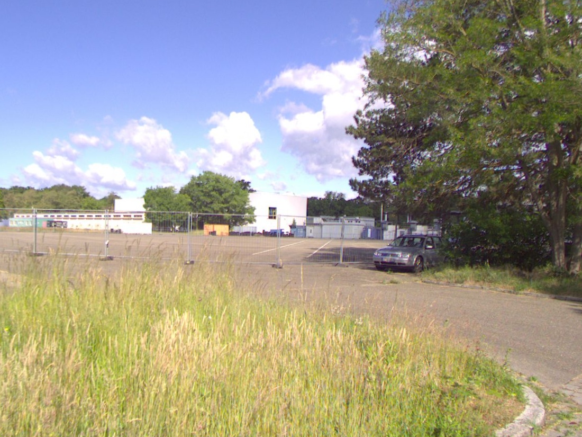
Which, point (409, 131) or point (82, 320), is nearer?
point (82, 320)

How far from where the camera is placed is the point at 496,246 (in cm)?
2088

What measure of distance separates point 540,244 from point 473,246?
2085mm

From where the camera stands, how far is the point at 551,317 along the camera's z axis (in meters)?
10.4

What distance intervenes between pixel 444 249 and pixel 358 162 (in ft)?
31.6

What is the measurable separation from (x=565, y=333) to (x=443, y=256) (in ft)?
38.9

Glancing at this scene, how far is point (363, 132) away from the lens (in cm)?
2615

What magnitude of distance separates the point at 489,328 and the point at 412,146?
16.8m

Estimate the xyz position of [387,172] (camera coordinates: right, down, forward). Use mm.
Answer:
(4390, -2063, 25751)

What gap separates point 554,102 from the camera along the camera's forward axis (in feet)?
50.4

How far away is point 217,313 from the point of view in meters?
5.68

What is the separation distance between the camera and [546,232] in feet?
61.2

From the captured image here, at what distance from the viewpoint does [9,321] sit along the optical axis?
4.41 m

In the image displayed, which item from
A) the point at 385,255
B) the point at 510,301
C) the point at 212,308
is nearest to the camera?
the point at 212,308

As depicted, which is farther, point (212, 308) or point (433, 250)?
point (433, 250)

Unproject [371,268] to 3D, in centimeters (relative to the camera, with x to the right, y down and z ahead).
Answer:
(311, 192, 2150)

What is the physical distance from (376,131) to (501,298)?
14591 mm

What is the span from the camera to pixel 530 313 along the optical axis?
10.9m

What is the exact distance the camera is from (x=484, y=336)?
8.28 metres

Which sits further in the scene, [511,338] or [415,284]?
[415,284]

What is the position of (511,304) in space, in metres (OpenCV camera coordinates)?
(4.69, 1.81, 12.18)

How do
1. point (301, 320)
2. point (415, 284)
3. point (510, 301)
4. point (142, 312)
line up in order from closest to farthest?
1. point (142, 312)
2. point (301, 320)
3. point (510, 301)
4. point (415, 284)

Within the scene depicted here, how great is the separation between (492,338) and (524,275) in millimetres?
9981
